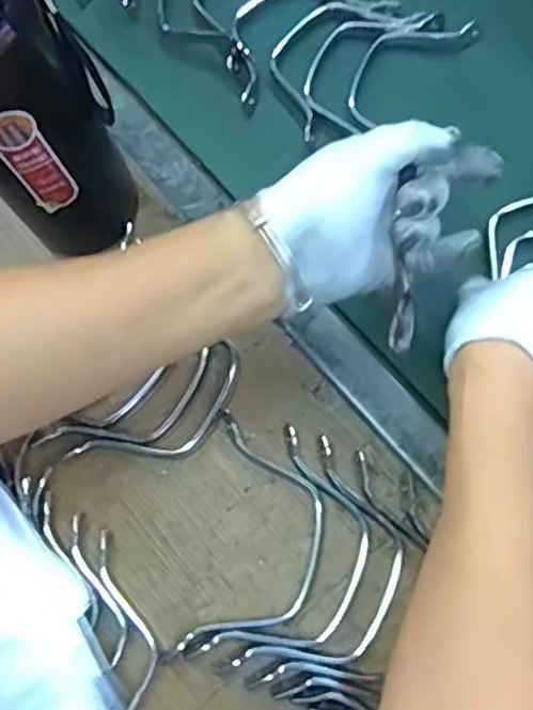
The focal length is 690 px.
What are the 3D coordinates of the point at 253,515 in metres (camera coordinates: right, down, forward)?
(-0.007, 0.099, 0.428)

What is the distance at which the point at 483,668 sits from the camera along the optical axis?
26.6 centimetres

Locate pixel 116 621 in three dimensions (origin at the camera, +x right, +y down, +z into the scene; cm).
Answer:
(-8.6, 15.5, 40.7)

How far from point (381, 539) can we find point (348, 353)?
11.8 centimetres

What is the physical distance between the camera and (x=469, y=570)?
0.951 ft

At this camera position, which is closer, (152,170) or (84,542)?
(84,542)

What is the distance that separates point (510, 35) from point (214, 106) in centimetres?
23.4

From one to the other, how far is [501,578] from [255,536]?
0.176 m

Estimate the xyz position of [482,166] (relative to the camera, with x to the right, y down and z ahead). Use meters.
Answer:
(0.116, -0.101, 0.366)

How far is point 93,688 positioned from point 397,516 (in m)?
0.193

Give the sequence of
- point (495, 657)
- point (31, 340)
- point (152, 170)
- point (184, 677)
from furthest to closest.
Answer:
point (152, 170) → point (184, 677) → point (31, 340) → point (495, 657)

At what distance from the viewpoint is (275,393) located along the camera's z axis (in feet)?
1.465

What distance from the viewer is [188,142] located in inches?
20.13

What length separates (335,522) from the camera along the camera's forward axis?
1.374 feet

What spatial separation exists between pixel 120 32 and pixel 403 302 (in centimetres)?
32.0

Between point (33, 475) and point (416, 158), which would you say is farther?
point (33, 475)

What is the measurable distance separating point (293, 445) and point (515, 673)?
201 millimetres

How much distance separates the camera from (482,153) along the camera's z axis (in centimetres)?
36.7

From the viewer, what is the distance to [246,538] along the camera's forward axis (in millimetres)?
424

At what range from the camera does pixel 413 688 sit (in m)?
0.278

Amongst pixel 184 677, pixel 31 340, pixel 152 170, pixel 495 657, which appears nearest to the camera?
pixel 495 657

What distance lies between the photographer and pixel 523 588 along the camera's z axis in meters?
0.280

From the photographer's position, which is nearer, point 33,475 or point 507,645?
point 507,645
